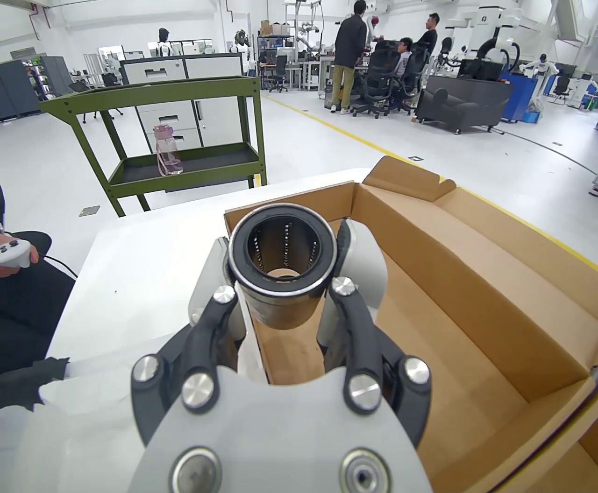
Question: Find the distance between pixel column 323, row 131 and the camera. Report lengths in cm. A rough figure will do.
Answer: 295

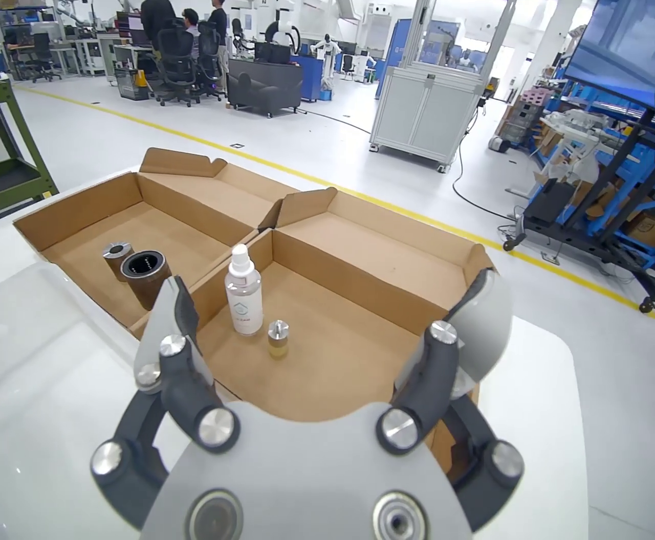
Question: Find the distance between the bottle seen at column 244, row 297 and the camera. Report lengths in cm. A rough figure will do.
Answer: 28

